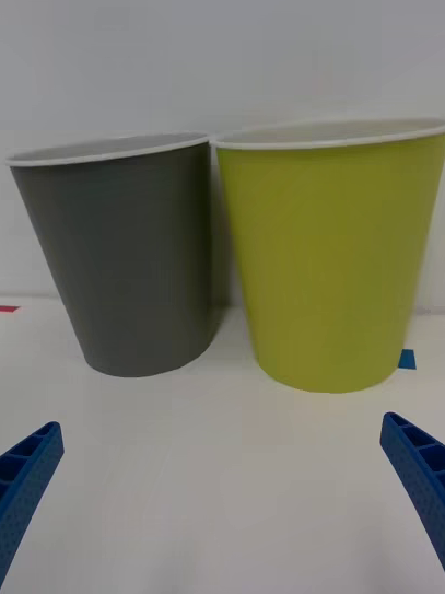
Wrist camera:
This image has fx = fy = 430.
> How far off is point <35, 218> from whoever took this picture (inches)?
15.5 inches.
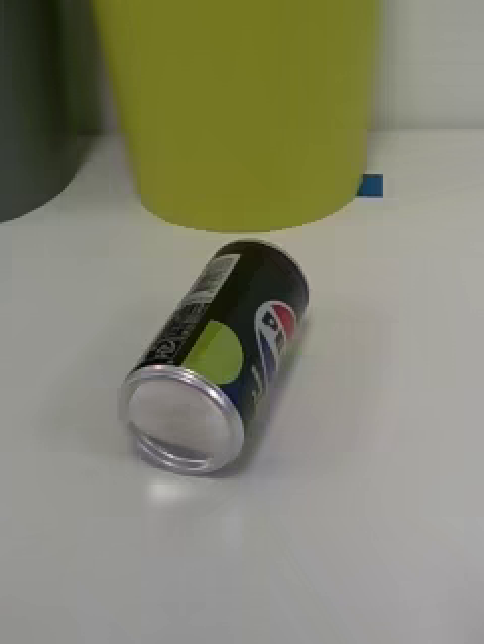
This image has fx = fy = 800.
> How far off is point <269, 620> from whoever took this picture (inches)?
10.6 inches.
